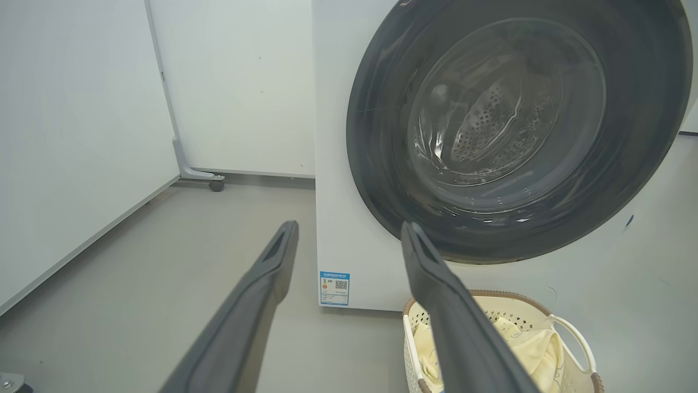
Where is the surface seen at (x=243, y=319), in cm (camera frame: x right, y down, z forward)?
(-2.8, 3.4, 7.1)

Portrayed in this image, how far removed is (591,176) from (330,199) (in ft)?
1.384

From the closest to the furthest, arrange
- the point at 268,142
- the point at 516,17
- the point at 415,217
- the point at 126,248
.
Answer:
the point at 516,17, the point at 415,217, the point at 126,248, the point at 268,142

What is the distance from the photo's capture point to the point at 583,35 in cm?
33.7

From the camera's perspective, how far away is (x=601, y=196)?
1.361 feet

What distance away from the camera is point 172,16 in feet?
2.694

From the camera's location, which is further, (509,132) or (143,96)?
(143,96)

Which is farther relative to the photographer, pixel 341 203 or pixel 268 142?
pixel 268 142

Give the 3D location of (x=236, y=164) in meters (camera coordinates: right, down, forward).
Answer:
(-0.444, -0.104, 1.070)

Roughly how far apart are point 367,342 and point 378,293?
0.343ft

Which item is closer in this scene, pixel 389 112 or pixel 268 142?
pixel 389 112

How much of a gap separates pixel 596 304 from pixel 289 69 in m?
1.113

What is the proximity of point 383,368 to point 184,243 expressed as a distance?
677mm

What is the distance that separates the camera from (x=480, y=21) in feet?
1.129

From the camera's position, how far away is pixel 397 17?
0.319 meters

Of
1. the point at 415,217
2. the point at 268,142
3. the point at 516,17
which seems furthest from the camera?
the point at 268,142

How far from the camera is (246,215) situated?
0.968 m

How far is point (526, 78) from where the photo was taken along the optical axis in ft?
1.346

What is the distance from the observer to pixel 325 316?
0.628 meters

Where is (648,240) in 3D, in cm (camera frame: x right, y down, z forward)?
(110.1, 18.1, 93.6)

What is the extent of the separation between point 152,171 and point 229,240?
1.252 feet

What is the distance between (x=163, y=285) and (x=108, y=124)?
1.562 feet

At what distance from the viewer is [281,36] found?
0.833 metres
